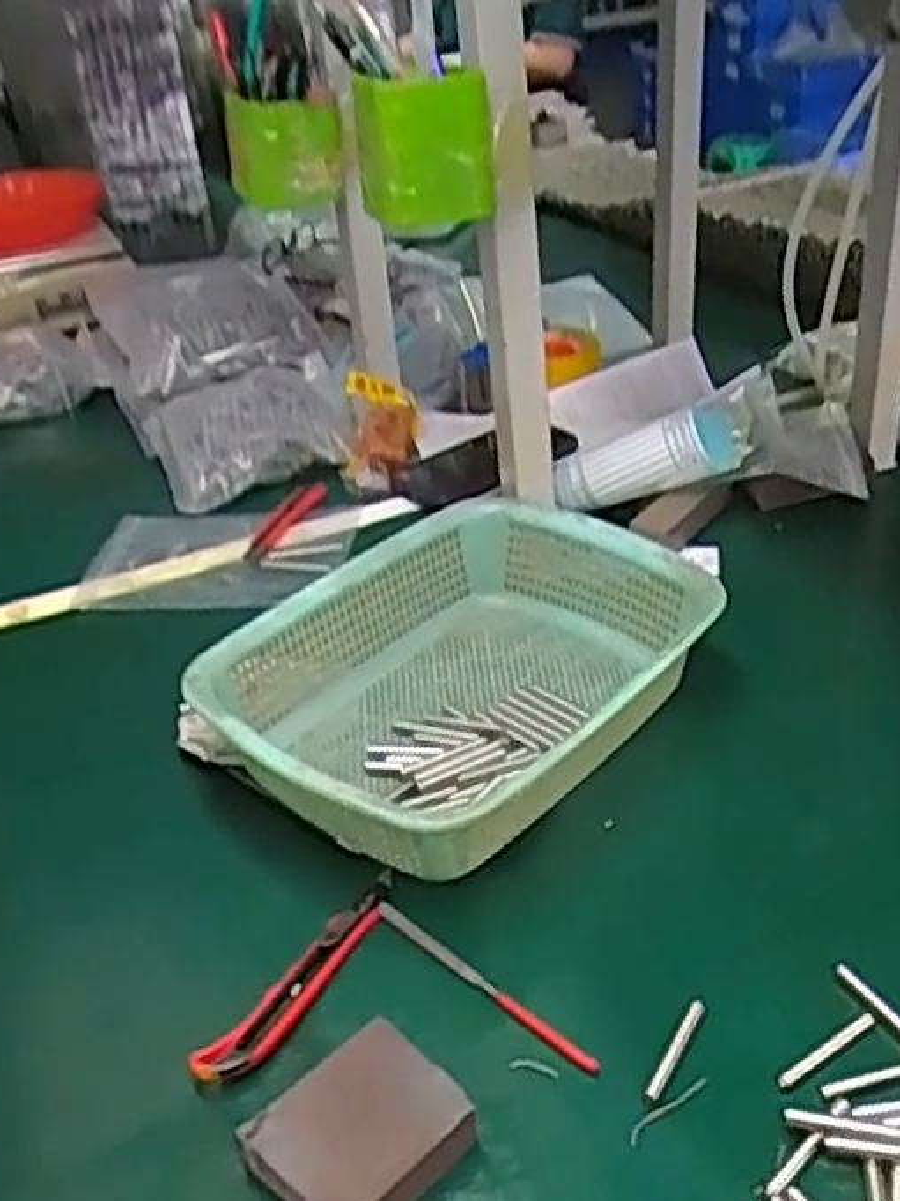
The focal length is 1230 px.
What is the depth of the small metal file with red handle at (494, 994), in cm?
61.1
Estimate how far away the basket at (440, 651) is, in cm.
76.3
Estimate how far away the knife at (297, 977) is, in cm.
61.7
